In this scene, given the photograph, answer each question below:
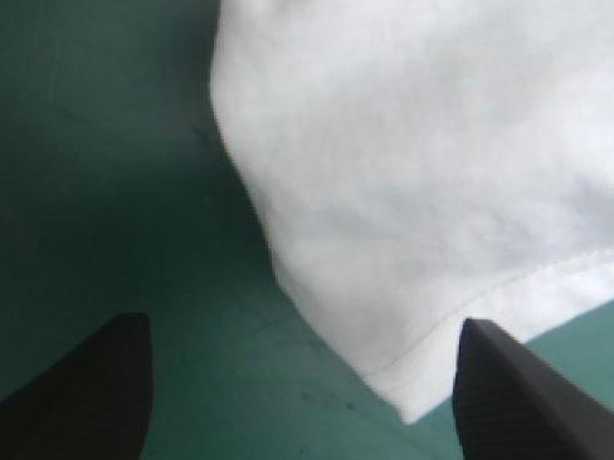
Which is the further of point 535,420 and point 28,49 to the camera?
point 28,49

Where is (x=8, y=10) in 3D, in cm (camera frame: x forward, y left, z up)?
(12.1, 5.9, 4.3)

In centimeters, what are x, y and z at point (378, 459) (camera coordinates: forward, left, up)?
(16.1, -1.8, -5.8)

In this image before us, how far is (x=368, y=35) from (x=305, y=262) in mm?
51

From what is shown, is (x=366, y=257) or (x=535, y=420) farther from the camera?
(x=366, y=257)

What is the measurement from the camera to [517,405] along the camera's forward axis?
9.5 centimetres

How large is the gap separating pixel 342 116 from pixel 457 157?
2.6cm

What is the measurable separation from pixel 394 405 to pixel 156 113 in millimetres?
90

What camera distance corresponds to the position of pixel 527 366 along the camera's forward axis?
100 millimetres

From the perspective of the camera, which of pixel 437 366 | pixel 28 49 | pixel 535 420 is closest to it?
pixel 535 420

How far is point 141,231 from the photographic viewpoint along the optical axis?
5.41 inches

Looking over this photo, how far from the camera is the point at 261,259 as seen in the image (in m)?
0.142

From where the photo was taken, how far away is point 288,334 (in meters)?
0.148

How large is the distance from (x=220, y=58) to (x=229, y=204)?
0.032 metres

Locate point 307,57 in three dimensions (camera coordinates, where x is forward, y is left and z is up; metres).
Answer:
(0.126, 0.000, 0.036)

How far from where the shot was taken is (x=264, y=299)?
0.473ft

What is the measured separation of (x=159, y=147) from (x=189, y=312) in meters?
0.039

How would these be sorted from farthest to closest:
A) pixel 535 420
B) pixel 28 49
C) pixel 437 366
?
pixel 437 366
pixel 28 49
pixel 535 420

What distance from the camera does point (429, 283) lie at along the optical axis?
0.475 ft

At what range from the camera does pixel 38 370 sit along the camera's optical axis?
0.146 metres

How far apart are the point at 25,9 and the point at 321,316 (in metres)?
0.090

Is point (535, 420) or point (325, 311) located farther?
point (325, 311)

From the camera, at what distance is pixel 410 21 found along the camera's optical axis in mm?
127
